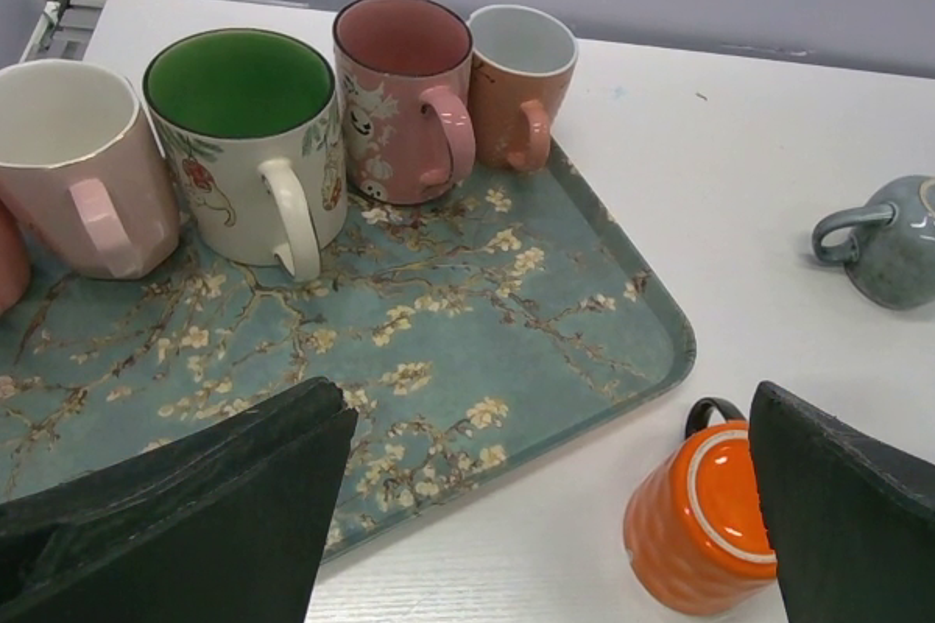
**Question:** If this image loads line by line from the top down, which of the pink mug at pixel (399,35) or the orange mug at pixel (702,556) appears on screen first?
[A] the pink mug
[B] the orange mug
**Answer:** [A]

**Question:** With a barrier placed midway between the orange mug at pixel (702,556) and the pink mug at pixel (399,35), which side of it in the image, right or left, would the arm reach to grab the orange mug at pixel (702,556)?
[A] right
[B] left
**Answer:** [A]

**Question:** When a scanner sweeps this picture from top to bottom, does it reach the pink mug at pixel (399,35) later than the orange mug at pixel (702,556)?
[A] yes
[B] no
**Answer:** [B]

